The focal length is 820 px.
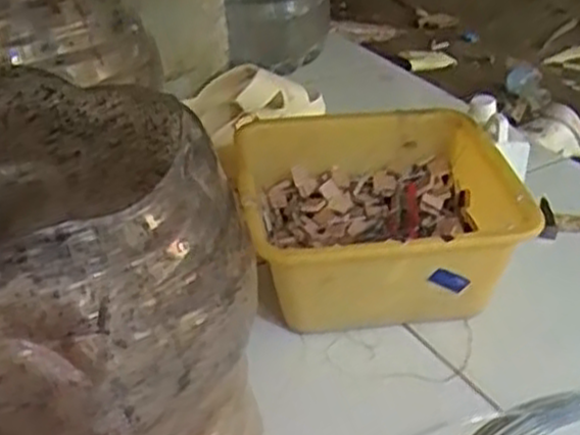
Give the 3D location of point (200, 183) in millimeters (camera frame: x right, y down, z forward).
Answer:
(-46, -17, 418)

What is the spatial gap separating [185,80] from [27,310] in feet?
2.439

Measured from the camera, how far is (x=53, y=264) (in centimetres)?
35.0

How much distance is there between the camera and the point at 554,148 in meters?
1.276

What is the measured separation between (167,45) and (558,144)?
2.057ft

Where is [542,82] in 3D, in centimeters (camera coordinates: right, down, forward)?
(48.0, -25.7, 156.5)

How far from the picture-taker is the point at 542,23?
6.358 feet

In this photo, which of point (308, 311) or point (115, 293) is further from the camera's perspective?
point (308, 311)

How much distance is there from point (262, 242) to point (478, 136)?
1.050 ft

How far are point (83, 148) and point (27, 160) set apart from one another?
4.2cm

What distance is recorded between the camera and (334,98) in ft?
4.128

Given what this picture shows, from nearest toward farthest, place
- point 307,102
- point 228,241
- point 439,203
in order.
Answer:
point 228,241 → point 439,203 → point 307,102

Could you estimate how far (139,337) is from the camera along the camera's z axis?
1.220 ft

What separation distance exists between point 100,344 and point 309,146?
1.902 ft

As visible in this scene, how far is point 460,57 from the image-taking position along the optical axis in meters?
1.789

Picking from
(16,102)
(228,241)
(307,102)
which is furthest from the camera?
(307,102)

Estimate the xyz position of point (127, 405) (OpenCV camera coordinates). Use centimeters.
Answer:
(-7.5, 8.7, 37.6)

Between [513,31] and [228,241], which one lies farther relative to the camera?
[513,31]

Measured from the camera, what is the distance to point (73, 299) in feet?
1.162

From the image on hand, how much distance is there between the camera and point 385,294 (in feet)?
2.445

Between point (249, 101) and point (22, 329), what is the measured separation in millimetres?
753

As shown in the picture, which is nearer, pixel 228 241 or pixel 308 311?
pixel 228 241

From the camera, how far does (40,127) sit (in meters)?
0.536
